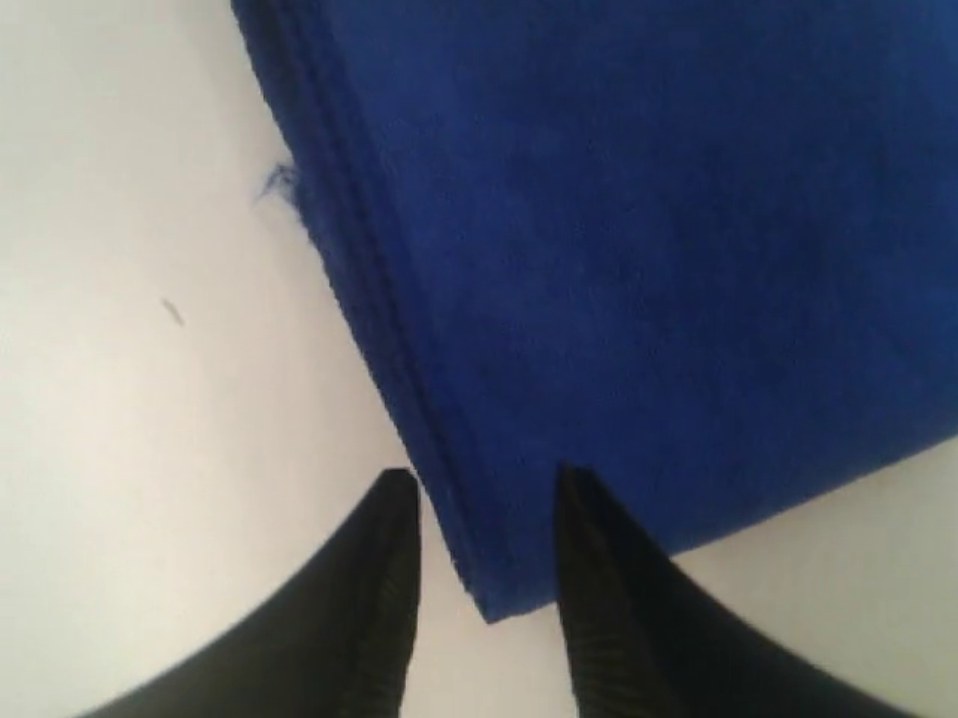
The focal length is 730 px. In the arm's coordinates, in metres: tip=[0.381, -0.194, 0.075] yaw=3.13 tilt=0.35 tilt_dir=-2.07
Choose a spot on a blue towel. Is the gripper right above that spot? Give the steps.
Blue towel: at (636, 240)
Spot straight below the gripper: (451, 462)
Error right in the picture ≈ 0.041 m
Error up in the picture ≈ 0.049 m
Picture right, in the arm's axes = (cos(yaw), sin(yaw)) = (cos(3.13), sin(3.13)) = (-1.000, 0.012)
Picture up, in the arm's axes = (-sin(yaw), cos(yaw)) = (-0.012, -1.000)
Move = error right × picture right + error up × picture up = 0.041 × (-1.000, 0.012) + 0.049 × (-0.012, -1.000) = (-0.042, -0.049) m
Target = tip + move = (0.381, -0.194) + (-0.042, -0.049) = (0.339, -0.243) m
Distance to move = √((-0.042)² + (-0.049)²) = 0.065 m
Lined up (within 0.02 m)? 0.065 ≥ 0.02, so no
